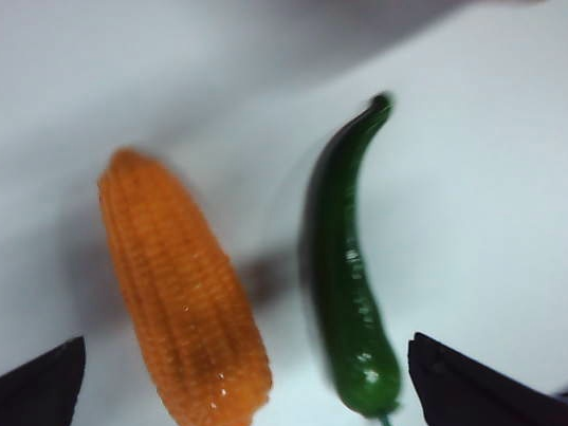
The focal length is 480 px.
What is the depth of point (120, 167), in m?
0.21
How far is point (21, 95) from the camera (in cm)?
25.2
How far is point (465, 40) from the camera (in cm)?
25.9
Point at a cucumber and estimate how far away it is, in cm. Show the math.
Pixel: (348, 274)
Edge pixels: (345, 125), (354, 411)
Apparent size = sqrt((354 - 345)**2 + (411 - 125)**2) = 286 px
Real size ~ 14.2 cm
Depth = focal length * real size / apparent size = 480 * 14.2 / 286 = 23.8 cm
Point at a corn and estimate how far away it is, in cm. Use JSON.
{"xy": [185, 296], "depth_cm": 18.8}
